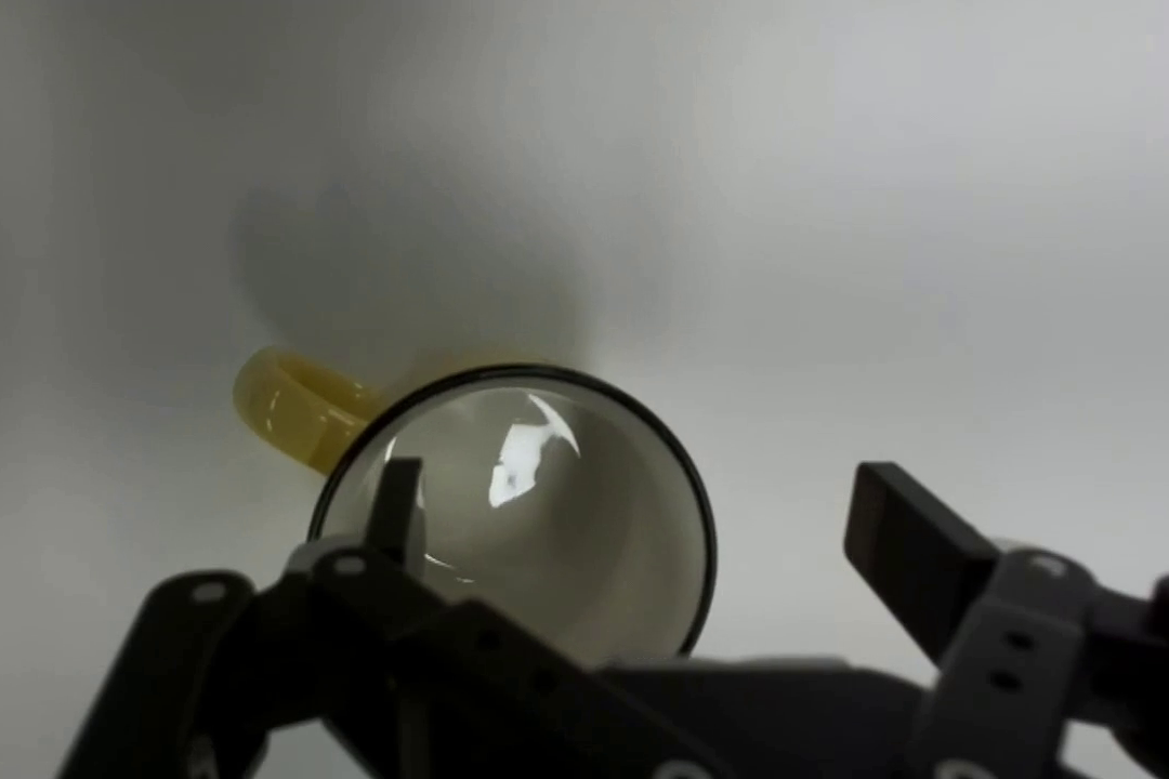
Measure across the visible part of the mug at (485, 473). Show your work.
Actual size: about 12.6 cm
Endpoints: (245, 363), (714, 578)
Apparent size = sqrt((714 - 245)^2 + (578 - 363)^2) = 516 px
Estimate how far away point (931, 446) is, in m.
0.275
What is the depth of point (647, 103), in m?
0.242
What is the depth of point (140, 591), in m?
0.258
